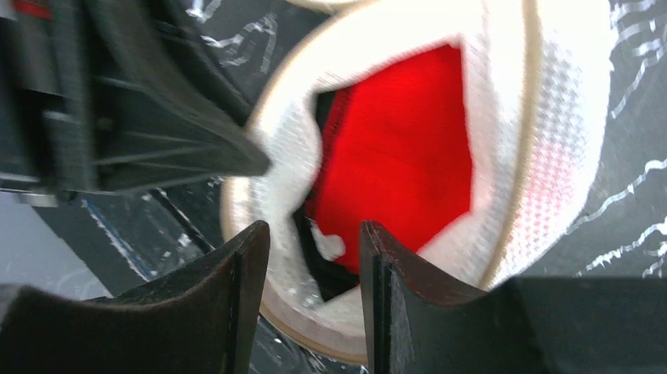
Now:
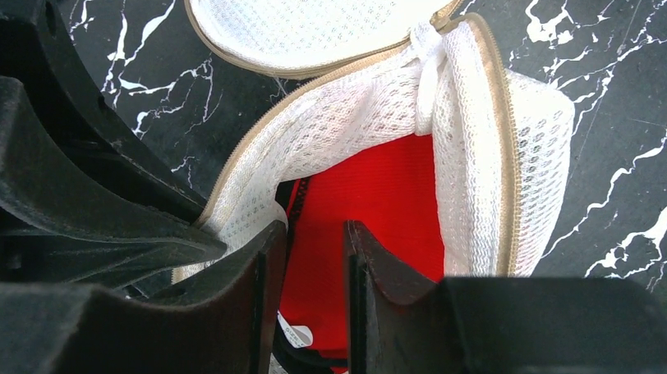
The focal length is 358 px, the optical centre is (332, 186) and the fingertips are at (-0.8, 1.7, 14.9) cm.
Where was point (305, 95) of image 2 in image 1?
[350, 16]
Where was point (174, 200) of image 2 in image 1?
[226, 95]
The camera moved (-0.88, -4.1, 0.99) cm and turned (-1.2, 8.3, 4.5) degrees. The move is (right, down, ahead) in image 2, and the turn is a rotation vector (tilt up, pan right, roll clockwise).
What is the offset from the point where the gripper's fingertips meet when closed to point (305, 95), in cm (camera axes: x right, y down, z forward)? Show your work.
In image 1: (350, 16)
Lens distortion: small
Without the rotation = (350, 16) rotated by (1.2, -8.3, -4.5) degrees = (284, 7)
Parallax in y = 7 − 95 = -88 px
Pixels from centre = 7 − 186 = -179 px
Depth = (focal length × move down − pixels from centre × move ahead) ÷ parallax = (358 × (-4.1) − (-179) × 0.99) ÷ (-88) = (-1467.8 − (-177.21)) ÷ (-88) = -1290.59 ÷ (-88) = 14.7 cm
Right of the camera = (x − centre x) × depth ÷ focal length = (305 − 332) × 14.7 ÷ 358 = -1.1 cm
Down from the camera = (y − centre y) × depth ÷ focal length = (95 − 186) × 14.7 ÷ 358 = -3.7 cm
Offset = (right, down, depth) − fingertips = (-1.1, -3.7, 14.7) − (-0.8, 1.7, 14.9) = (-0.3, -5.4, -0.2) cm
Would closing now pinch that exact spot? no
